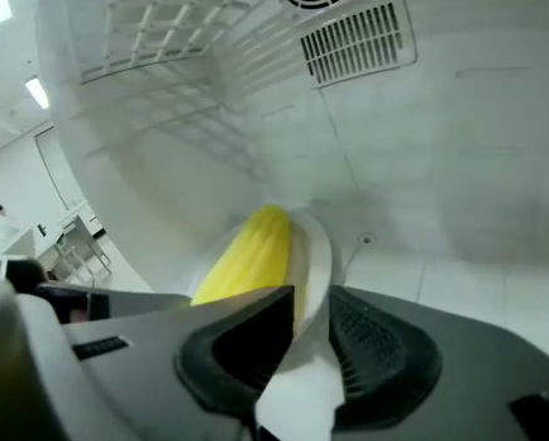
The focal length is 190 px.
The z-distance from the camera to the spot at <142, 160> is 187 mm.
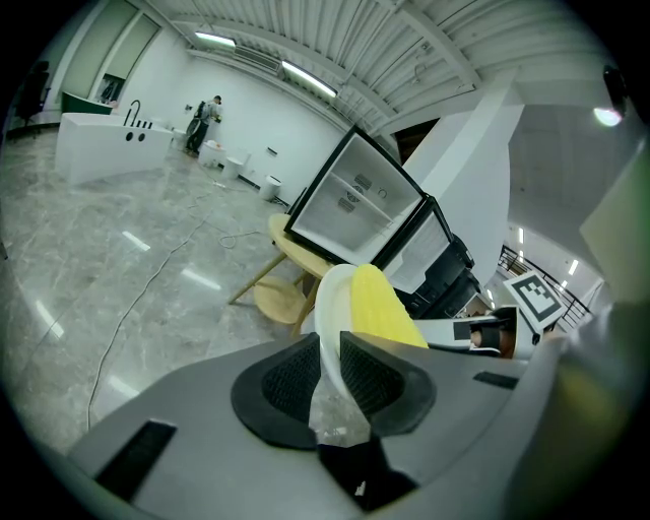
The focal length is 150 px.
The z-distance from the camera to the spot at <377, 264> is 679 mm.
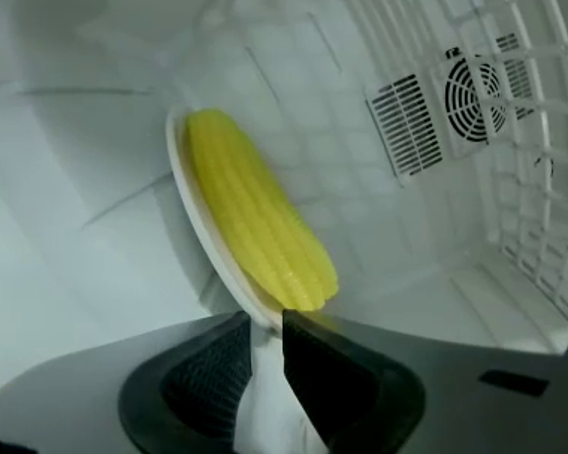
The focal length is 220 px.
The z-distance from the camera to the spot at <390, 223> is 228 mm.
